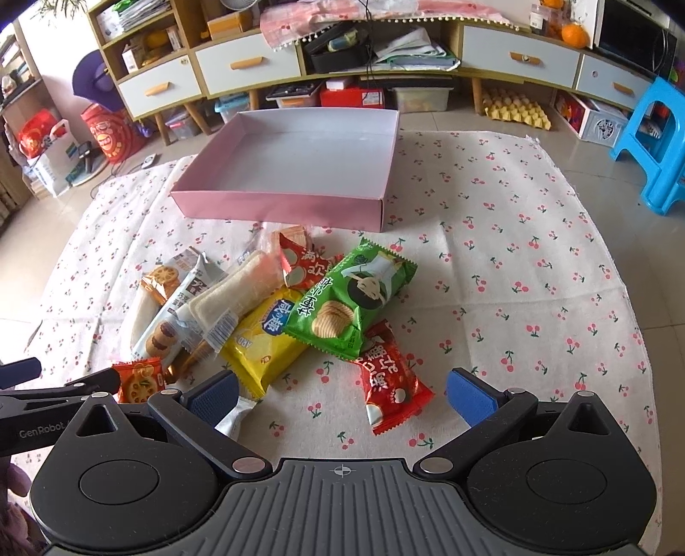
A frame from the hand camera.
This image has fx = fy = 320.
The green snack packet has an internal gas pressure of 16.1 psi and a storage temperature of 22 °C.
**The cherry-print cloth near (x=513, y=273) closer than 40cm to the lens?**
Yep

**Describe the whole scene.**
A robot gripper faces a pile of colourful snack packets on a white cloth with a red cherry print, with an empty pink box behind them. Further back are low cabinets with pale drawers, with various household items on and under them. A blue plastic stool stands on the tiled floor at the right.

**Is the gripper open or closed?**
It is open.

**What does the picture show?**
A robot gripper is in front of assorted packaged snacks and an empty pink box on a patterned cloth in a room.

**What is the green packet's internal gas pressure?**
The green packet's internal gas pressure is 16.1 psi.

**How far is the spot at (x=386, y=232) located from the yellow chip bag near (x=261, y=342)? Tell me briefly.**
Roughly 16.7cm in a straight line.

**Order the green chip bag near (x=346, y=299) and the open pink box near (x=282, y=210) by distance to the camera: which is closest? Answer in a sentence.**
The green chip bag sits closer.

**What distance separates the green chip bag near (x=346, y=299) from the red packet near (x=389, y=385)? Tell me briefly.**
Around 6.7cm, point to point.

